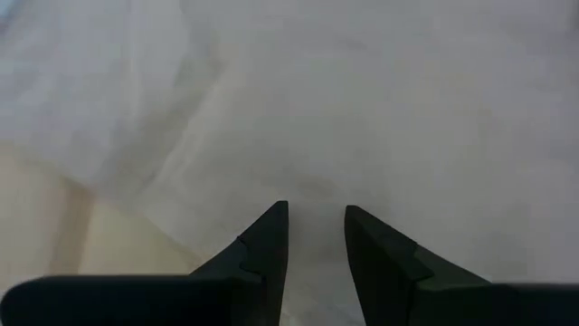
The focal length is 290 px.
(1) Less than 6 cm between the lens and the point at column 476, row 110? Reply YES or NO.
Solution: NO
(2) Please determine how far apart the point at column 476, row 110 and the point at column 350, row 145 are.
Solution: 57 mm
